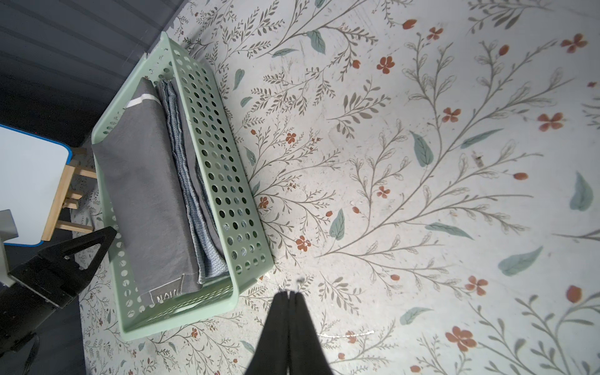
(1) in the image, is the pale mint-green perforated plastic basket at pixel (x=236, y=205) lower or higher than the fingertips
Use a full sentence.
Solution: In the image, the pale mint-green perforated plastic basket at pixel (x=236, y=205) appears higher than the fingertips.
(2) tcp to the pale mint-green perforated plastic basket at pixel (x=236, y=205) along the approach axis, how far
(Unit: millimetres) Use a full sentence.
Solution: Looking down the gripper's axis, the fingertips are behind the pale mint-green perforated plastic basket at pixel (x=236, y=205) by 166 millimetres.
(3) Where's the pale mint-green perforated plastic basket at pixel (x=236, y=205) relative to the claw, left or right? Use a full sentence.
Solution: The side of the gripper that the pale mint-green perforated plastic basket at pixel (x=236, y=205) is on is the left.
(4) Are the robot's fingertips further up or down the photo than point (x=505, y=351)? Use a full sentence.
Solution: In the photo, the robot's fingertips appear further up.
